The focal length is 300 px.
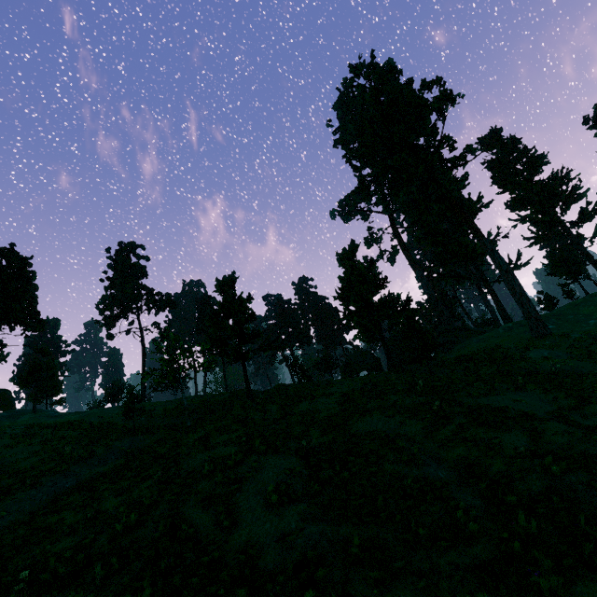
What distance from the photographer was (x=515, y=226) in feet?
196

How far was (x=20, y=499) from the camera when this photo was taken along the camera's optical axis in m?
13.6

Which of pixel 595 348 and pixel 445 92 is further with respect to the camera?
pixel 445 92

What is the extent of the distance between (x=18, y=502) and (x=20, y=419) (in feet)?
93.0

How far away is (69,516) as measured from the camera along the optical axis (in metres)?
11.9

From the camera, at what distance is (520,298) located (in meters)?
31.9

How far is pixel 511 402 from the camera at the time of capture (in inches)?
617

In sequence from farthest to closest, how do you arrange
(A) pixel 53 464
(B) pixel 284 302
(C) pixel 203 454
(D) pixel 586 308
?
(B) pixel 284 302
(D) pixel 586 308
(A) pixel 53 464
(C) pixel 203 454

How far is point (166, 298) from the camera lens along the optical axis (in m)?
57.1

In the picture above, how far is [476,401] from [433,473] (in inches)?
297

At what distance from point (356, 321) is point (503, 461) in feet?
70.9

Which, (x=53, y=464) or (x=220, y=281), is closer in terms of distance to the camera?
(x=53, y=464)

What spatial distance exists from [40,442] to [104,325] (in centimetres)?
3130

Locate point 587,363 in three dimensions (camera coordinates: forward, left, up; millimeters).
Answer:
(20703, -20024, -4496)

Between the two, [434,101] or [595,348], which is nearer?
[595,348]

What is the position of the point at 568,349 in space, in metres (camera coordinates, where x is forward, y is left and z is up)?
(25.80, -23.34, -4.39)

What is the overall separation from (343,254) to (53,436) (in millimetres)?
33591

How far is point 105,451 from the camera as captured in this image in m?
18.0

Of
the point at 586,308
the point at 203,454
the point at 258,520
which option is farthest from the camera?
the point at 586,308

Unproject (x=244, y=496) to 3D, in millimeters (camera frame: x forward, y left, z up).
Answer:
(10461, 1880, -6947)

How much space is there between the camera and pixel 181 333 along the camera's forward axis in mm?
72812

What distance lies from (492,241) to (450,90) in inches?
1211

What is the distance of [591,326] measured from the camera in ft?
106
